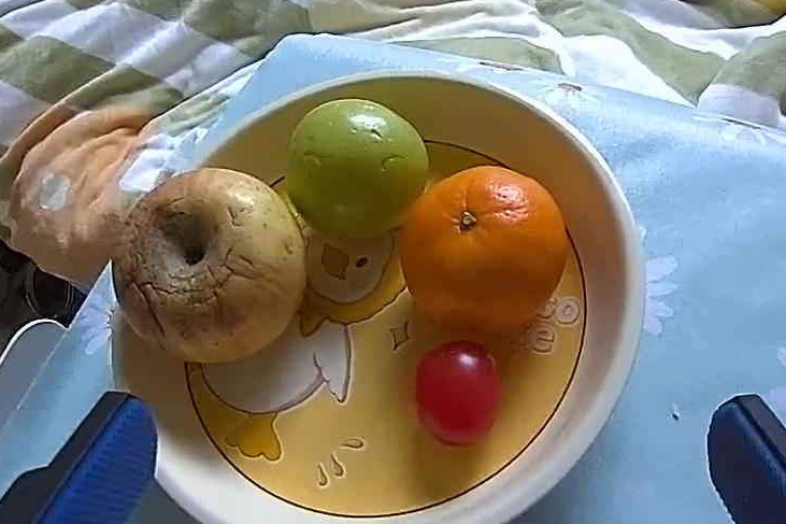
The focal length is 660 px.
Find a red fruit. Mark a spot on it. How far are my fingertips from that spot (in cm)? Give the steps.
Where the fingertips would meet: pixel (431, 398), depth ≈ 12.9 cm
Red fruit: pixel (457, 385), depth ≈ 20.5 cm
Ahead = object depth − fingertip depth = 20.5 − 12.9 = 7.6 cm
Right of the fingertips ≈ 0.9 cm
Down from the fingertips ≈ 1.7 cm
Total distance = √(ahead² + right² + down²) = √(7.6² + 0.9² + 1.7²) = 7.8 cm
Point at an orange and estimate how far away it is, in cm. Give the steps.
Position in the image: (481, 244)
Opposite edges: (447, 325), (516, 173)
Apparent size = √((516 − 447)² + (325 − 173)²) = 167 px
True size ≈ 5.6 cm
Depth = focal length × true size ÷ apparent size = 660 × 5.6 ÷ 167 = 22.1 cm
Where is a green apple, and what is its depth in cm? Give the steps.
Position in the image: (356, 157)
Opposite edges: (311, 224), (393, 112)
Apparent size = √((393 − 311)² + (224 − 112)²) = 139 px
True size ≈ 5.2 cm
Depth = focal length × true size ÷ apparent size = 660 × 5.2 ÷ 139 = 24.7 cm
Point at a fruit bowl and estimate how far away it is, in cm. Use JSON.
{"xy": [302, 454], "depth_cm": 22.8}
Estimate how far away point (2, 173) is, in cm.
67.5
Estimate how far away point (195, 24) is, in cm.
67.0
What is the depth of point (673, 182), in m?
0.269
